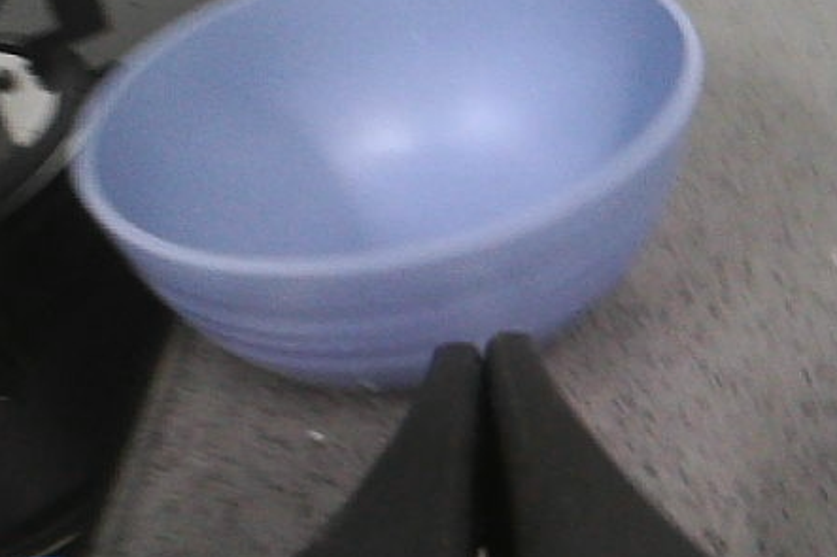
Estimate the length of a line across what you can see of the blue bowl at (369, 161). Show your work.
Real size ≈ 13.0 cm
Edge pixels: (125, 253), (699, 59)
Apparent size = √((699 - 125)² + (253 - 59)²) = 606 px
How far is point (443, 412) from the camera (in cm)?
9.3
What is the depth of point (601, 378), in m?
0.231
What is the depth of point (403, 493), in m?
0.079
